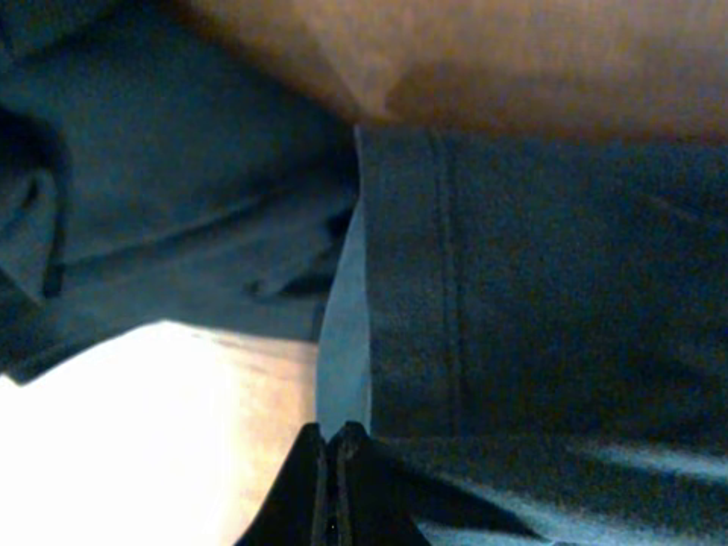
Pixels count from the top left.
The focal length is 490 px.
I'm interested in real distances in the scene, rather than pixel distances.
Question: Based on this photo, what's the distance between pixel [47, 404] and pixel [152, 369]?
Answer: 2.6 inches

Question: Say how far pixel [355, 109] is from pixel [655, 269].
Answer: 4.2 inches

Question: Report the depth value at pixel [219, 23].
Answer: 5.7 inches

